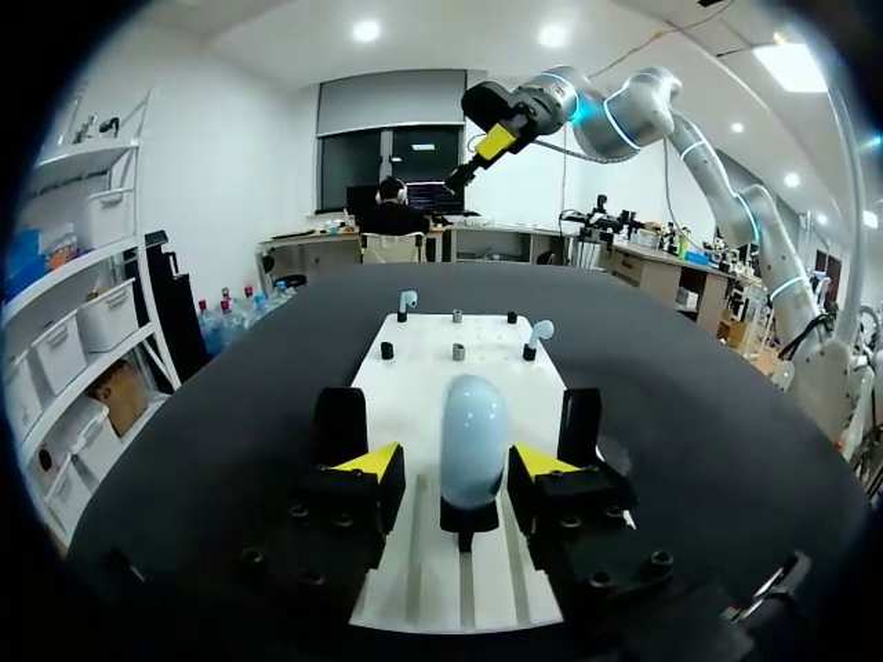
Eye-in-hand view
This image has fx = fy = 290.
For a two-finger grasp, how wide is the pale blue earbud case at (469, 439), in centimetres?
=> 2.3
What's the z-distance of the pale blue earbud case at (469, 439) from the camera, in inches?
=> 3.6
